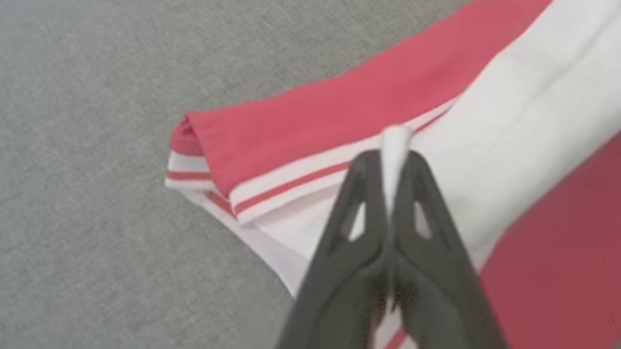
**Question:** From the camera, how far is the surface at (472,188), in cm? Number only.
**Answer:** 12.5

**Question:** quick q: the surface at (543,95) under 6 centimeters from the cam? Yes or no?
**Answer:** No.

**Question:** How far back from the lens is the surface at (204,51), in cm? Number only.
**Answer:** 28.3

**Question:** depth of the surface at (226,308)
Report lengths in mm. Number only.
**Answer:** 219

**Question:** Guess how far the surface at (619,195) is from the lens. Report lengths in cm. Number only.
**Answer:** 20.7

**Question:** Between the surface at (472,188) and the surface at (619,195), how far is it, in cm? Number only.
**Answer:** 11.8

